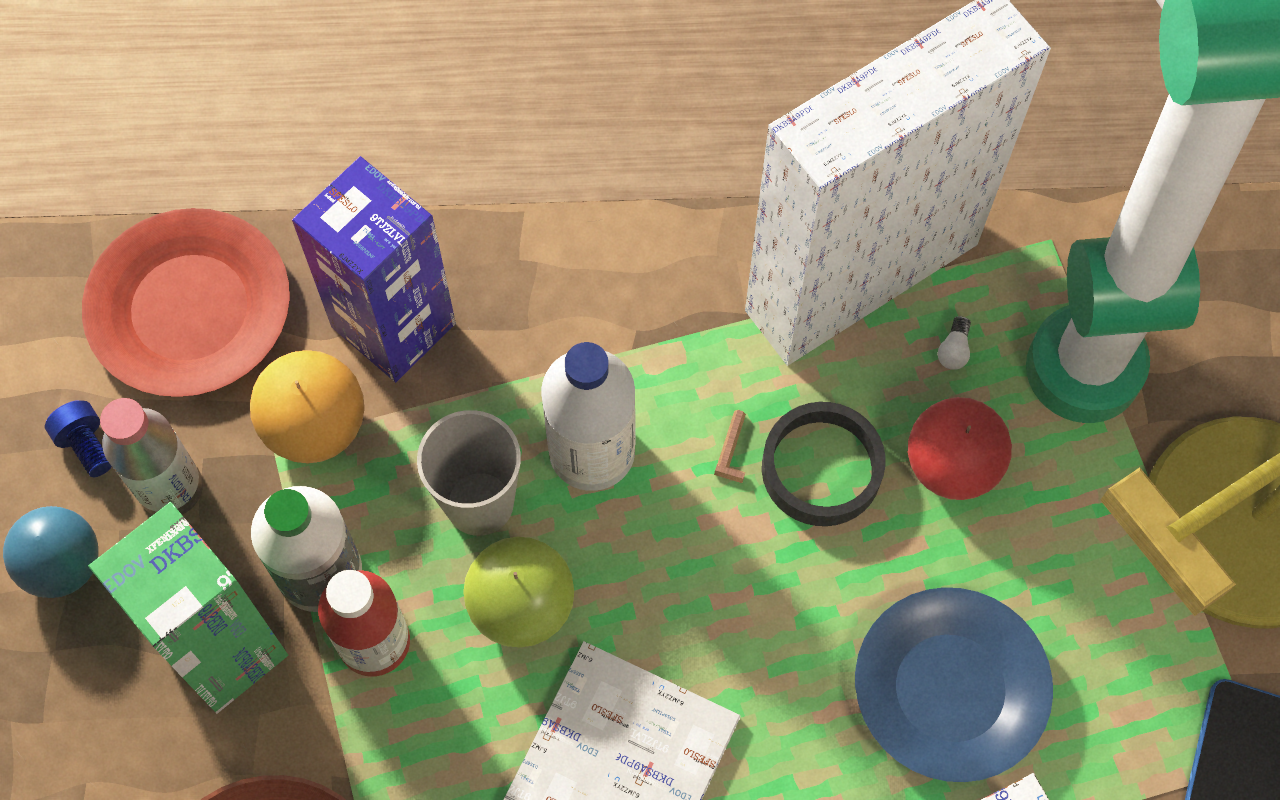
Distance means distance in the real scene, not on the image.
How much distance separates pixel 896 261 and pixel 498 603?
39.2 centimetres

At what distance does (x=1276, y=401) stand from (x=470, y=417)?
24.51 inches

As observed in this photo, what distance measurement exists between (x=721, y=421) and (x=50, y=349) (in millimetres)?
526

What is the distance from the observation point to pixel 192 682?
129.2 cm

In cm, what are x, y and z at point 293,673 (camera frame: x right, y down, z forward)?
(-25.3, 20.0, 138.8)

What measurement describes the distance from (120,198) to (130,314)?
2.688ft

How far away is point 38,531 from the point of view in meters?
1.358

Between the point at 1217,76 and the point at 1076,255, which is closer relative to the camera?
the point at 1217,76

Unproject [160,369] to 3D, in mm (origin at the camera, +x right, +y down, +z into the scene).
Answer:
(-370, -24, 1465)

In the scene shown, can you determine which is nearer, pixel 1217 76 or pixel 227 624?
pixel 1217 76

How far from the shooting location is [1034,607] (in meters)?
1.406

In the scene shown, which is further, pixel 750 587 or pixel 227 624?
pixel 750 587

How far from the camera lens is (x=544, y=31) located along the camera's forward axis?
2.346m

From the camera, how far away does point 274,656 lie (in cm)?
137.1

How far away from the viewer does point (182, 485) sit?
4.576ft

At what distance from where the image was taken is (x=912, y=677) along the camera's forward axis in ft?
4.534

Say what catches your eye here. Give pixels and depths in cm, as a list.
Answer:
- bulb (956,345): 145.7 cm
- plate (954,684): 138.0 cm

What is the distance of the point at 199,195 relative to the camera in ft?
7.418
